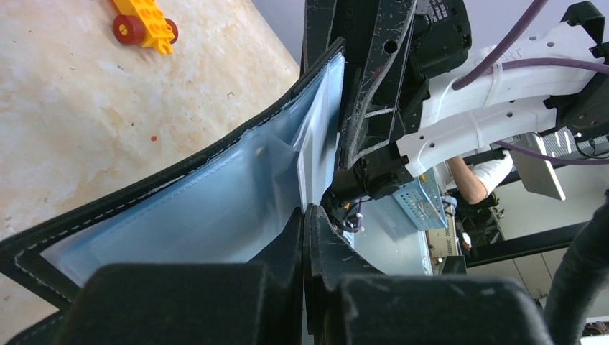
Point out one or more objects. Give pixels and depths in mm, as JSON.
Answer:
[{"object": "yellow toy", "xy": [146, 21], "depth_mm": 304}]

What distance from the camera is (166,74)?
1.123 ft

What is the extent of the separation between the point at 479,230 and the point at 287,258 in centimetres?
687.1

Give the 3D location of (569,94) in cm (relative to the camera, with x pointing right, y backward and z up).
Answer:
(29.8, -35.1, 8.9)

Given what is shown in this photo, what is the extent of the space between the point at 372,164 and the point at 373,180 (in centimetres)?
2.5

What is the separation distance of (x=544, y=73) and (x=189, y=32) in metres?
0.417

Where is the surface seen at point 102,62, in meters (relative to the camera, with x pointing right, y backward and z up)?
(-0.190, -0.281, 0.101)

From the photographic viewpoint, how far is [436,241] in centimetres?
321.9

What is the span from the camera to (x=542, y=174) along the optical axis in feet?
3.207

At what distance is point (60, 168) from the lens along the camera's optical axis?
0.728 ft

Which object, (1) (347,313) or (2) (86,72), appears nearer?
(1) (347,313)

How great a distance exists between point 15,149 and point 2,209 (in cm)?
4.1

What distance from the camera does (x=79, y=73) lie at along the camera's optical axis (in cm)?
25.9

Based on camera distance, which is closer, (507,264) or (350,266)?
(350,266)

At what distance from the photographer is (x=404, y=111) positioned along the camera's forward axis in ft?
1.075

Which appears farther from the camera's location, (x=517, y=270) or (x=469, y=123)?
(x=517, y=270)

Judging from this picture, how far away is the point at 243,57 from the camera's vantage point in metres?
0.493

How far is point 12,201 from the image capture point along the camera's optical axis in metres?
0.193
